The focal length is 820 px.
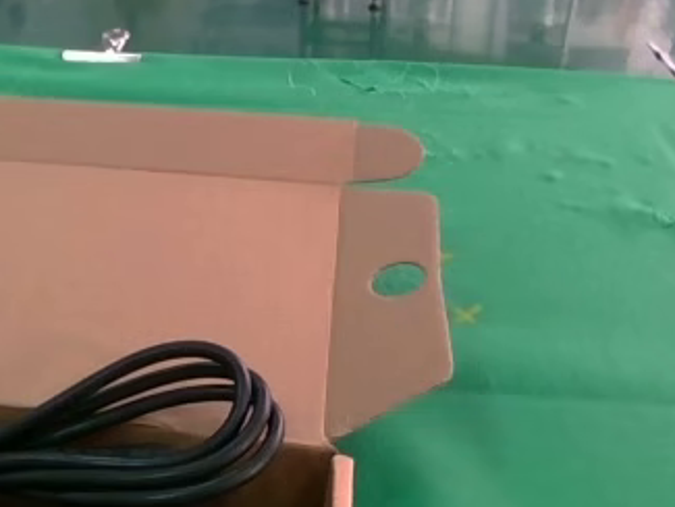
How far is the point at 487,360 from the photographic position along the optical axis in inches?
16.08

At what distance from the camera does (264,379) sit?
0.317m

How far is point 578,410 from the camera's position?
382 millimetres

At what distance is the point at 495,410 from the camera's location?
14.93 inches

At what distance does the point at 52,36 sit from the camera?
278.2cm

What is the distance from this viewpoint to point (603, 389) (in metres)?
0.395

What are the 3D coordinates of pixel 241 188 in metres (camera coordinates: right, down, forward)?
(-0.050, -0.034, 0.420)

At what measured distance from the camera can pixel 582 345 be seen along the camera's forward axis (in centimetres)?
42.1

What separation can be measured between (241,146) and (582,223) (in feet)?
0.725

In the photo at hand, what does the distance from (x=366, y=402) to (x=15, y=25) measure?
2965 millimetres

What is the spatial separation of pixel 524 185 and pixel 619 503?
26.1 cm

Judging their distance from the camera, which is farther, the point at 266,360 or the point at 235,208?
the point at 235,208

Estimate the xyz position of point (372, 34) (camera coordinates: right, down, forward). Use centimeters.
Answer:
(11.9, -76.2, 283.7)

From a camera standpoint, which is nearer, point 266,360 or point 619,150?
point 266,360

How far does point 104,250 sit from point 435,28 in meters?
2.685

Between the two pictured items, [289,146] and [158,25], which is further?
[158,25]

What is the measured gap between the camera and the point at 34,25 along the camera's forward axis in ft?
9.436

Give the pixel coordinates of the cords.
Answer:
(5, 458)
